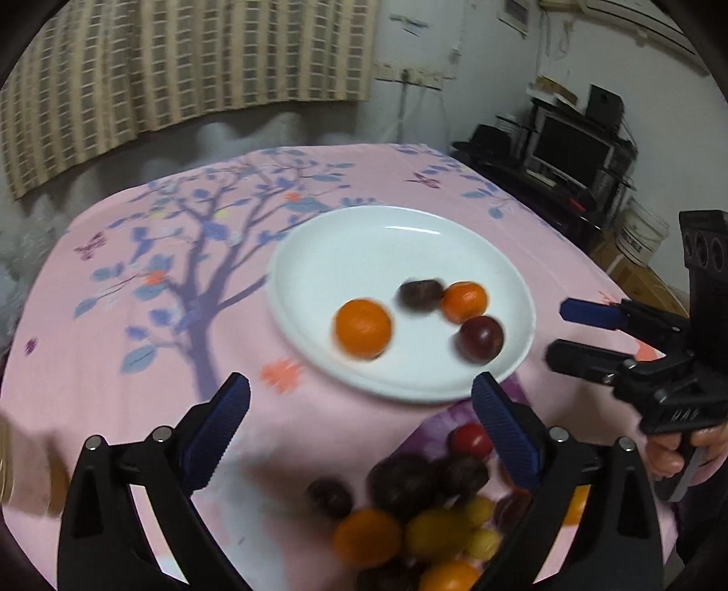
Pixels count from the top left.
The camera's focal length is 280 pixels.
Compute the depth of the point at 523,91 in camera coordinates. 103.5 cm
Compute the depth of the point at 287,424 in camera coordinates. 17.6 cm
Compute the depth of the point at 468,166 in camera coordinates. 116.7 cm
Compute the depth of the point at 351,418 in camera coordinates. 18.4 cm
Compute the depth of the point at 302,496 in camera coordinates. 14.3 cm
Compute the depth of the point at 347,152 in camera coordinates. 56.6 cm
